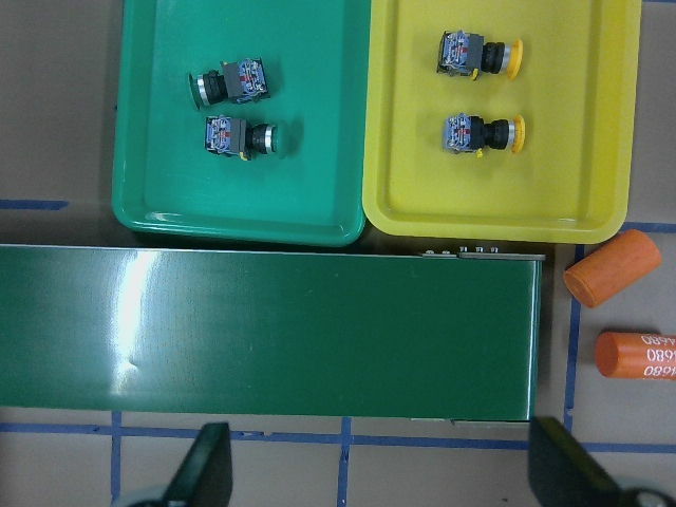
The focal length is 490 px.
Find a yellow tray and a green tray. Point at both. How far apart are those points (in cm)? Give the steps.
Yellow tray: pixel (592, 158), depth: about 51.1 cm
Green tray: pixel (317, 181), depth: about 51.3 cm
Offset across the image: about 28.9 cm
Depth offset = 51.3 - 51.1 = 0.2 cm
Total distance = sqrt(offset across the image^2 + depth offset^2) = sqrt(28.9^2 + 0.2^2) = 28.9 cm
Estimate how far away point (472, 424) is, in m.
0.46
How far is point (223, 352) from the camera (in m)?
0.45
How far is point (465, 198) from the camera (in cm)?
51.7
